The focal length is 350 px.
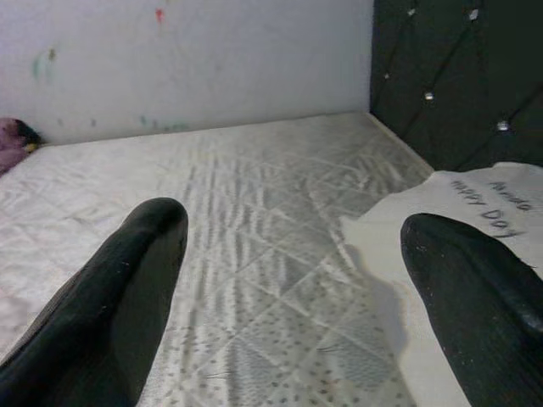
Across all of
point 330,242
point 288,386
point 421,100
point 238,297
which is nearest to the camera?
point 288,386

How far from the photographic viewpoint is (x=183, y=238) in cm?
10.4

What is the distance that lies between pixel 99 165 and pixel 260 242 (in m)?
0.687

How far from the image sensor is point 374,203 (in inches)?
30.76

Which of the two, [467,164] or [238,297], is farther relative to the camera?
[467,164]

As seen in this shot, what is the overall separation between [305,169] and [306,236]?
298mm

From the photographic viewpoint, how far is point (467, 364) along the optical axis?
2.90 inches

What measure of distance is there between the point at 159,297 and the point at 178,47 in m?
1.254

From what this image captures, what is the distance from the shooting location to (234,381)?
17.68 inches

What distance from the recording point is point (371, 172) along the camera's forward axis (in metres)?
0.900

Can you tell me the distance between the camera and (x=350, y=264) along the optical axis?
2.039ft

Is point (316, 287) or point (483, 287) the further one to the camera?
point (316, 287)

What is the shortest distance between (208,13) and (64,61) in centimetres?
52.1

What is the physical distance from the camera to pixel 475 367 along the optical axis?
7.1 centimetres

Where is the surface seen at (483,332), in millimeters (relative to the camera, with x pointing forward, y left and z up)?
(68, -42, -26)

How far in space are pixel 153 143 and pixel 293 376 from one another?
3.228 feet

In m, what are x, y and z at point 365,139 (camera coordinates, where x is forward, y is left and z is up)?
(1.077, -0.287, 0.200)

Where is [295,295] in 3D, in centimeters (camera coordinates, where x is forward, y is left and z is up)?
(57.0, -3.7, -15.2)

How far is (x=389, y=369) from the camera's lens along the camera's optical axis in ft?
1.482

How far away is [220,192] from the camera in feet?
2.886

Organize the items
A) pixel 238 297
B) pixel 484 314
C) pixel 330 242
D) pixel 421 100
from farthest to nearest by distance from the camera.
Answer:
1. pixel 421 100
2. pixel 330 242
3. pixel 238 297
4. pixel 484 314

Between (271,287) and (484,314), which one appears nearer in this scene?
(484,314)

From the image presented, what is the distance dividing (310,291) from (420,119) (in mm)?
600
